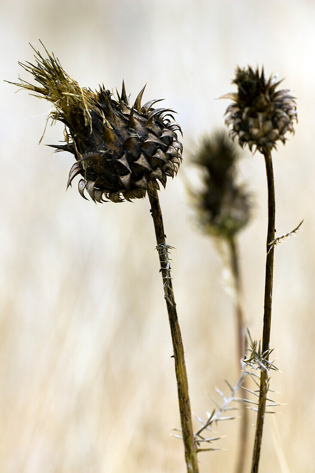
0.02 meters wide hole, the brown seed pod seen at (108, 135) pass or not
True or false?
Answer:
false
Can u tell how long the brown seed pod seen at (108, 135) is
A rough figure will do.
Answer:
about 0.06 meters
